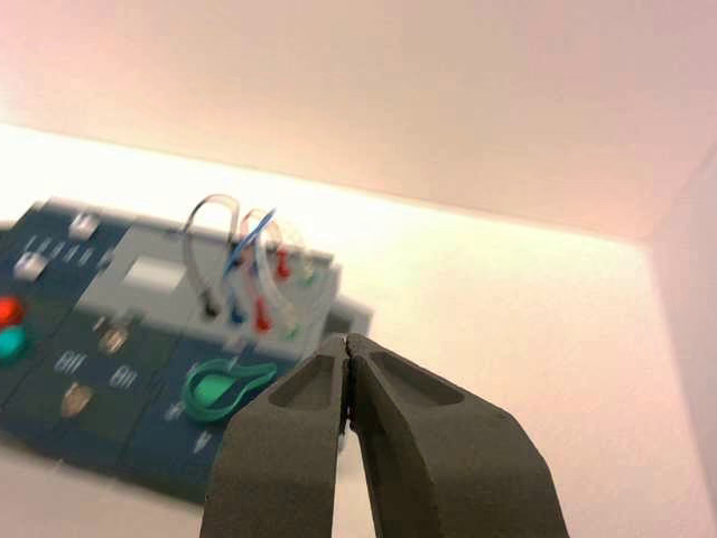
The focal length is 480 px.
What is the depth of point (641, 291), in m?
0.54
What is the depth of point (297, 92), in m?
0.55
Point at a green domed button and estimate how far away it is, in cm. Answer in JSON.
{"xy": [9, 341], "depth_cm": 36.9}
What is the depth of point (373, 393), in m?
0.10
